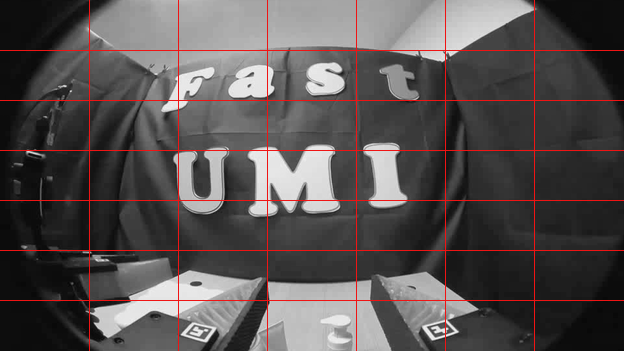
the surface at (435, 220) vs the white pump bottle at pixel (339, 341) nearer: the white pump bottle at pixel (339, 341)
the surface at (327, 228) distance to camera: 815 mm
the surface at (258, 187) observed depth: 836 mm
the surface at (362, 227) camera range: 815 mm
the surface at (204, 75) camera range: 964 mm
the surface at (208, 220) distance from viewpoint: 809 mm
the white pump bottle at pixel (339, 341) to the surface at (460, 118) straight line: 1288 mm
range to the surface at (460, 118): 939 mm
